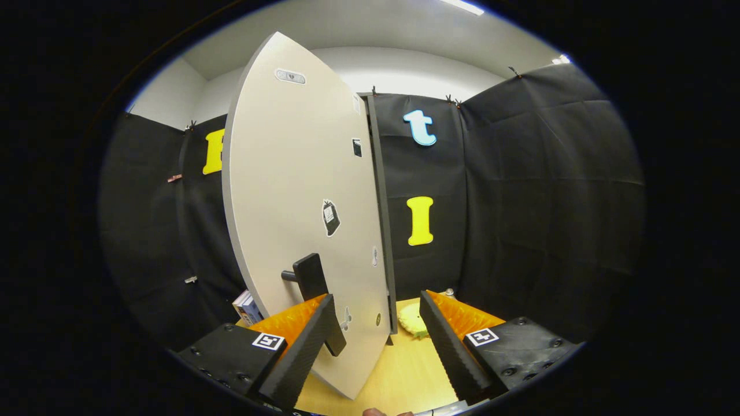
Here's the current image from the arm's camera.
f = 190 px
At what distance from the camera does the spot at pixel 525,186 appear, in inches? Depth: 27.4 in.
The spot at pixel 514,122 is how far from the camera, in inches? Somewhere near 25.9 in.
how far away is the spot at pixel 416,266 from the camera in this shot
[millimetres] 1120 mm, roughly.
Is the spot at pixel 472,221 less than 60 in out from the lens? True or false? True.
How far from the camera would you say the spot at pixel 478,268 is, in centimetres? Roughly 105.8 cm from the viewpoint.
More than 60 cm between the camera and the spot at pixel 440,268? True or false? True.
